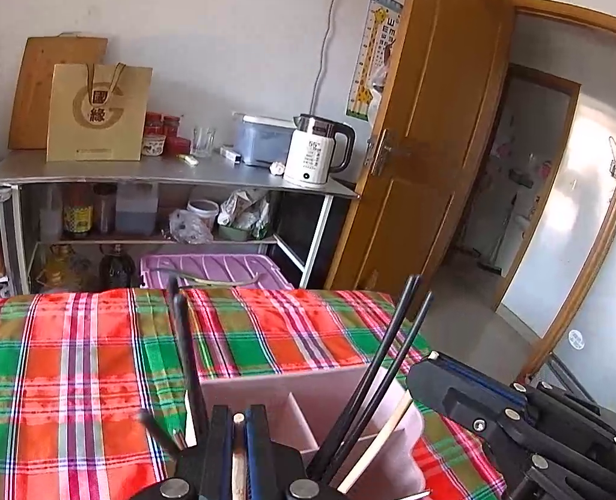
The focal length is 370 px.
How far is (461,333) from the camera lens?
2.25 meters

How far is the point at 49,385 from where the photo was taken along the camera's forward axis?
28.7cm

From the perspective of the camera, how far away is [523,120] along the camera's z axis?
3026mm

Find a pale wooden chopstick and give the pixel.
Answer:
(239, 476)

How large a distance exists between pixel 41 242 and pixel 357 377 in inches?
51.46

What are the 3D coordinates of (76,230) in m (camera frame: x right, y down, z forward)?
(-0.839, -0.106, 1.170)

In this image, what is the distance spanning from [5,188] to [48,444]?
0.85 metres

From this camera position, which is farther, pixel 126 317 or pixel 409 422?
pixel 126 317

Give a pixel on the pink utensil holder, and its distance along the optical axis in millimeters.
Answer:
(294, 410), 223 millimeters

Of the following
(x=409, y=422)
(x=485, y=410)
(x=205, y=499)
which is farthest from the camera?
(x=409, y=422)

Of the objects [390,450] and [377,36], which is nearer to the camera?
[390,450]

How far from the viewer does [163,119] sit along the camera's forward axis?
1276 millimetres

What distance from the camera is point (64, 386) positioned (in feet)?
0.96

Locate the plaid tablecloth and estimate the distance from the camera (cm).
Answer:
[5, 410], 23.8 cm

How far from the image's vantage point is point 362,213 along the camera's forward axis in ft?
4.65

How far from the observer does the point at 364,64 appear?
5.294 feet

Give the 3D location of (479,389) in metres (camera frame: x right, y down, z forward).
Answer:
(0.071, 0.051, 0.129)

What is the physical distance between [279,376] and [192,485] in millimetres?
156

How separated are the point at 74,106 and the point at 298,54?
94.0 cm

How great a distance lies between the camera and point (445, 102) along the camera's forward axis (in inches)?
55.09
